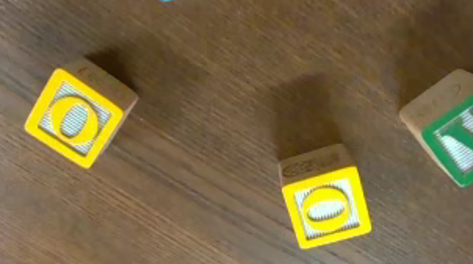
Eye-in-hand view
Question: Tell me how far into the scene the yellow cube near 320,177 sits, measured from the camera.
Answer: 19.9 centimetres

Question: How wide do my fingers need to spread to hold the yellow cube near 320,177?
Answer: 3.0 centimetres

